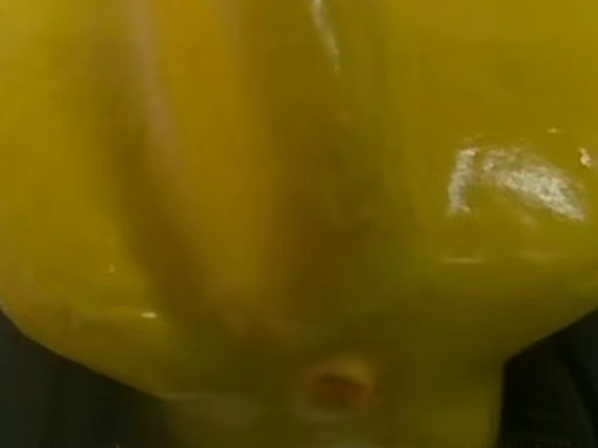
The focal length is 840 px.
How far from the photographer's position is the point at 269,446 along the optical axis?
0.231ft

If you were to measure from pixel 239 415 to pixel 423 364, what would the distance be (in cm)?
1.5

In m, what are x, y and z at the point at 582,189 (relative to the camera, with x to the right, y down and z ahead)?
(0.020, -0.003, 0.062)

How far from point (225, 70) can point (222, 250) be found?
1.2 cm

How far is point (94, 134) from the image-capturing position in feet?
0.194

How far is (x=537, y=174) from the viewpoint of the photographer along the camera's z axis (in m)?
0.061

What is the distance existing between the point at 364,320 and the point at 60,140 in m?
0.025

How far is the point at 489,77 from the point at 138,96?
26 millimetres

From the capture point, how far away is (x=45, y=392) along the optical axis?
0.062 metres

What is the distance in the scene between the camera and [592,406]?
66mm

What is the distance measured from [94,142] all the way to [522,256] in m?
0.031

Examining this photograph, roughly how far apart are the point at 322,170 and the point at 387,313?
0.011 metres

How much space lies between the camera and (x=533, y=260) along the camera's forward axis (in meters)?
0.060

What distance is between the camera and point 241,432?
6.9 centimetres

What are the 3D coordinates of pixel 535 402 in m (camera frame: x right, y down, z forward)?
(0.019, 0.014, 0.072)

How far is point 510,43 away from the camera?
0.064 meters

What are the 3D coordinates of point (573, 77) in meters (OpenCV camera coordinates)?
(0.020, -0.011, 0.065)

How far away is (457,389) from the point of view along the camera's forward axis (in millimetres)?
68
